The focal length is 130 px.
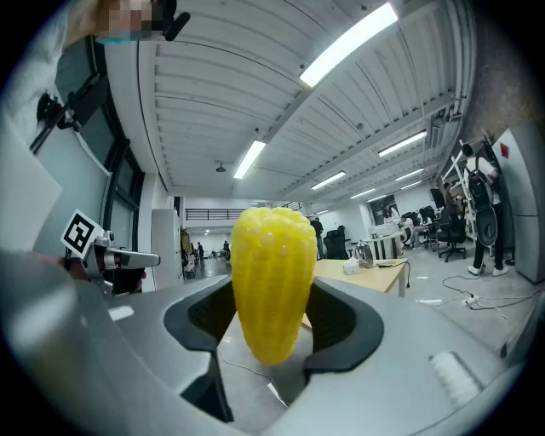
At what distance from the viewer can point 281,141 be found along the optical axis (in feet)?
7.490

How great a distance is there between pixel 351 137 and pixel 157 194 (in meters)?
4.211

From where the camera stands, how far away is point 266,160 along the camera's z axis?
2.832 meters

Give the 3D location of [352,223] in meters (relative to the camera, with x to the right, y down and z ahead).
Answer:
(3.513, 0.463, 5.167)

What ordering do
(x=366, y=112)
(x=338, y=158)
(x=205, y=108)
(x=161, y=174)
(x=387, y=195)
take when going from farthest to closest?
(x=387, y=195) → (x=338, y=158) → (x=161, y=174) → (x=366, y=112) → (x=205, y=108)

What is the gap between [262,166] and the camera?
304.8cm

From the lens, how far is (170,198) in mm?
3552

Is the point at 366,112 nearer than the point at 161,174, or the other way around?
the point at 366,112

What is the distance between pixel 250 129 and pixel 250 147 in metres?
0.385

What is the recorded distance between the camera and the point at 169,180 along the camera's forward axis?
9.147 feet

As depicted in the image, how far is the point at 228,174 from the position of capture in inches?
124.90

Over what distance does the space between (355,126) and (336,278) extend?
2638 mm

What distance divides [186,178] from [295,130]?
2843mm

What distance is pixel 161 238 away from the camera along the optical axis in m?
1.827

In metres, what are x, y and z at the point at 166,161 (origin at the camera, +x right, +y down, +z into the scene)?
(-2.209, -1.076, 2.118)

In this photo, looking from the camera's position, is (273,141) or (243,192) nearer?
(273,141)

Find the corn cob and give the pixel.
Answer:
(271,281)

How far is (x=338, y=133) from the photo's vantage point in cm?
212.1
